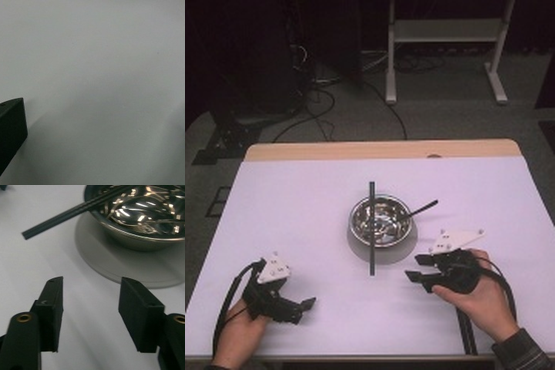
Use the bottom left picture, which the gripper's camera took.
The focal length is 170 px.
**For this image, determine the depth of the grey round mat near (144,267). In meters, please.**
0.185 meters

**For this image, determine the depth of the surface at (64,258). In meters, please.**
0.194 meters

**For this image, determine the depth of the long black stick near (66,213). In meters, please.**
0.151 meters

